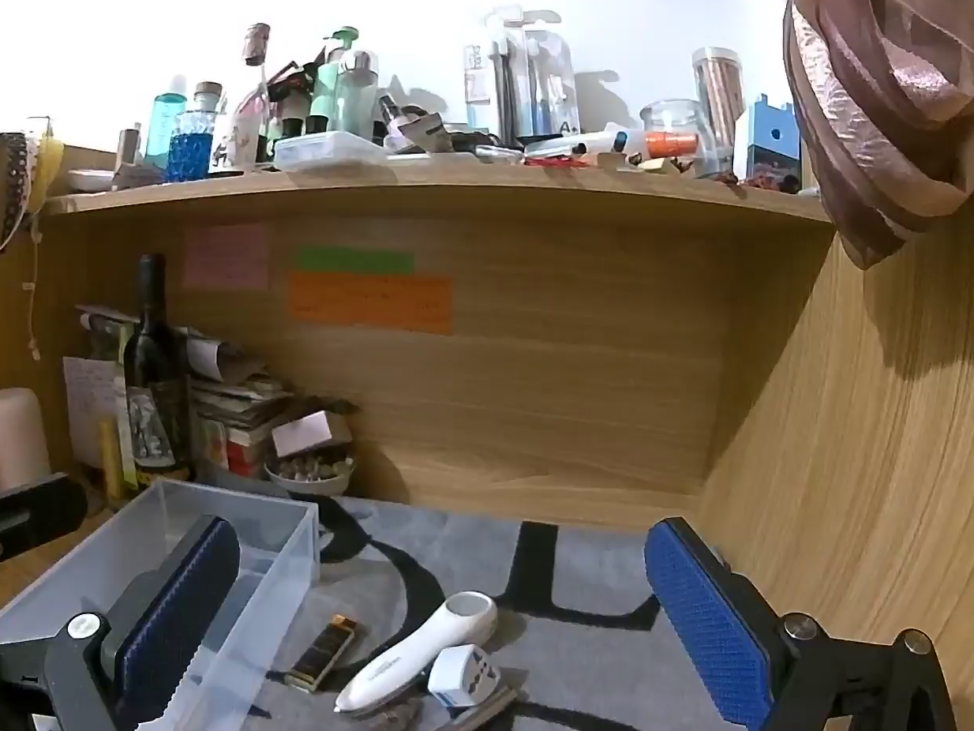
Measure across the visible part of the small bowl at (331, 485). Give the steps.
Actual size ≈ 9.0 cm
Opposite edges: (272, 480), (351, 479)
Size in pixels = √((351 − 272)² + (480 − 479)²) = 79 px
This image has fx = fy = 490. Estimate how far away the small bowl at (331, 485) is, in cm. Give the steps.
Depth = focal length × actual size ÷ size in pixels = 490 × 9.0 ÷ 79 = 55.8 cm
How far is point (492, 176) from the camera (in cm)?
29.7
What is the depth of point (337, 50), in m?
0.437
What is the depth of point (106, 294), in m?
0.544
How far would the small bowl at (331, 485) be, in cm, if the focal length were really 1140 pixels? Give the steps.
Depth = focal length × actual size ÷ size in pixels = 1140 × 9.0 ÷ 79 = 129.9 cm
